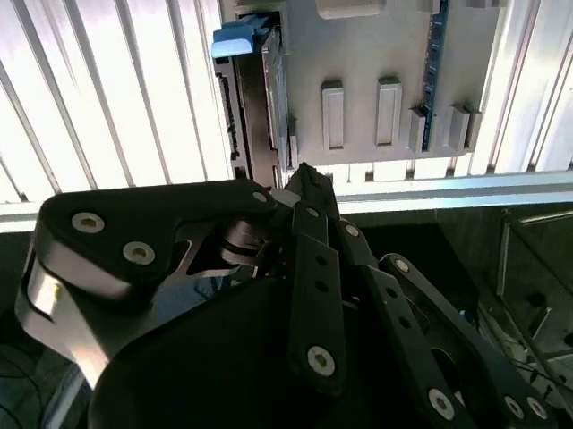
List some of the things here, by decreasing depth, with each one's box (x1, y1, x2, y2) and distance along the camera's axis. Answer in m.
dark blue strip: [421, 0, 449, 151], 0.257 m
blue plastic clip: [211, 14, 269, 58], 0.136 m

